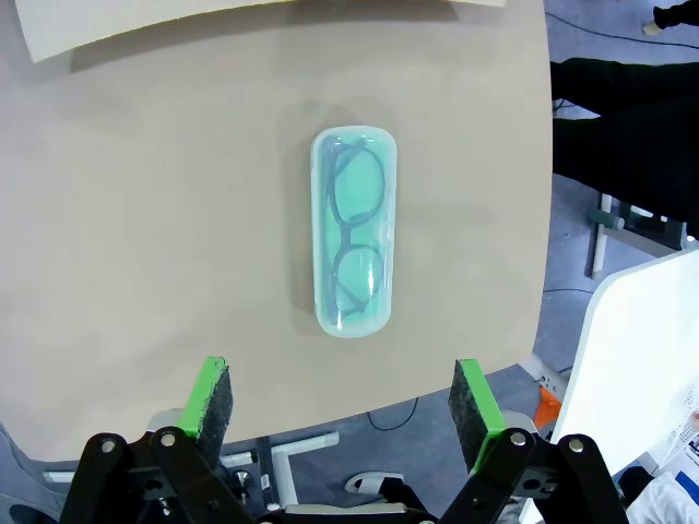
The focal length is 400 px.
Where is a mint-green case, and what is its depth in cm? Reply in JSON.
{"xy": [352, 231], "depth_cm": 28.9}
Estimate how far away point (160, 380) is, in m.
0.31
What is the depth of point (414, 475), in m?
1.60
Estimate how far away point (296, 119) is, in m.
0.27
